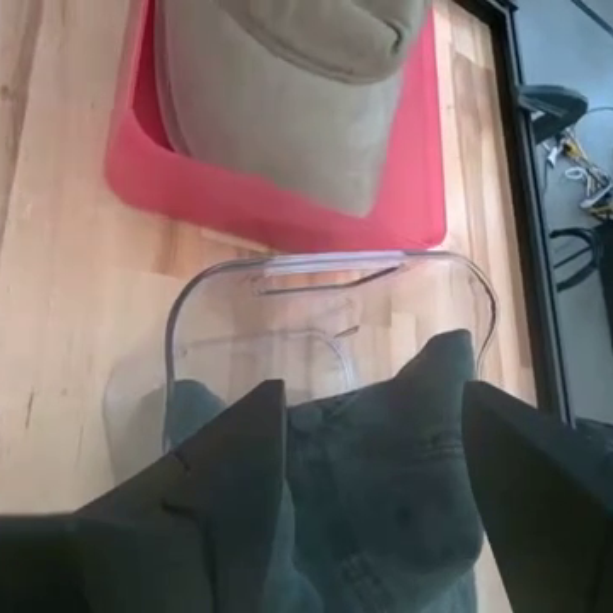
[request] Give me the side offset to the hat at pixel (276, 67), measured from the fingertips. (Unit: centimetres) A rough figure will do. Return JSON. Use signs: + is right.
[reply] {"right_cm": -4}
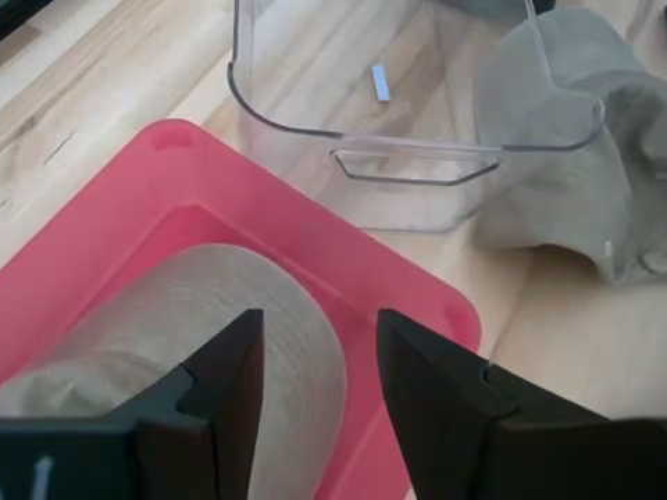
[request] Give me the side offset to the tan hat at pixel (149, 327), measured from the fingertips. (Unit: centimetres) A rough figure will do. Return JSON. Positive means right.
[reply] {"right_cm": -7}
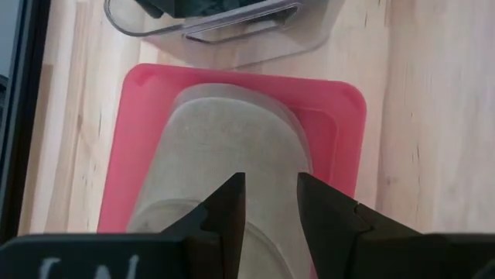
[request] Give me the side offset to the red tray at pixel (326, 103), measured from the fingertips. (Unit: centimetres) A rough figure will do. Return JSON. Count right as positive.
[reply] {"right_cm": 6}
